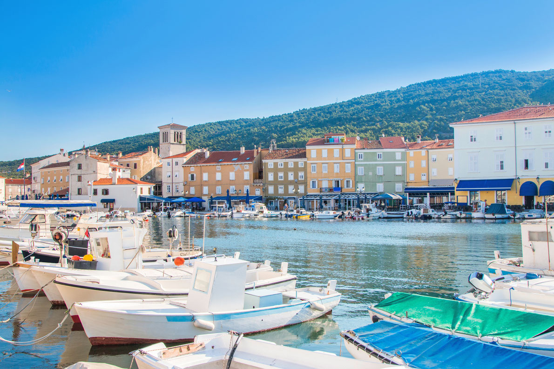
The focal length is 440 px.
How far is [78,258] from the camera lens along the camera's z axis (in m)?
14.7

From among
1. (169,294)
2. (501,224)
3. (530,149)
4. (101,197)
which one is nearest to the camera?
(169,294)

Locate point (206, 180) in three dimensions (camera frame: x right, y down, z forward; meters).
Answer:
(-12.24, -0.73, 75.88)

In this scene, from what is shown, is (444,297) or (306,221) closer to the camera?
(444,297)

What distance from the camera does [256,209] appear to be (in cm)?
6456

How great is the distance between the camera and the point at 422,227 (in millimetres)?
42250

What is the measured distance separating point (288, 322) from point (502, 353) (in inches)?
231

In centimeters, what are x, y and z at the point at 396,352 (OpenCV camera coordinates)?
(198, 278, 722)

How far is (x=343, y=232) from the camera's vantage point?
129 feet

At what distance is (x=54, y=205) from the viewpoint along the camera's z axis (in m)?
25.2

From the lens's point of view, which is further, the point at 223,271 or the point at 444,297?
the point at 444,297

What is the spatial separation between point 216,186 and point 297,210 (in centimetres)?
1830

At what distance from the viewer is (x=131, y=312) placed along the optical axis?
966 cm

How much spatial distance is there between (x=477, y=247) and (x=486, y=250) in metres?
1.53

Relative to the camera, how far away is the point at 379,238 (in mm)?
33312

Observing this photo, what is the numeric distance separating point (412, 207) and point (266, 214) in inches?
831

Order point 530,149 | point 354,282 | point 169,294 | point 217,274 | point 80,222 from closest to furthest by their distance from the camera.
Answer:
point 217,274 → point 169,294 → point 354,282 → point 80,222 → point 530,149

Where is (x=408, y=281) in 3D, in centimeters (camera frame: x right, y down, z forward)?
(517, 382, 1725)

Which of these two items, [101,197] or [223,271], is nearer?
[223,271]

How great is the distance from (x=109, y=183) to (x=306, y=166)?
3171 cm

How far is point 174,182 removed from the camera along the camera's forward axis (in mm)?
78125

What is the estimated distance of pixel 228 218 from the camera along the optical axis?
62469mm

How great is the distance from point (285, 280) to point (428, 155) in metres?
59.7
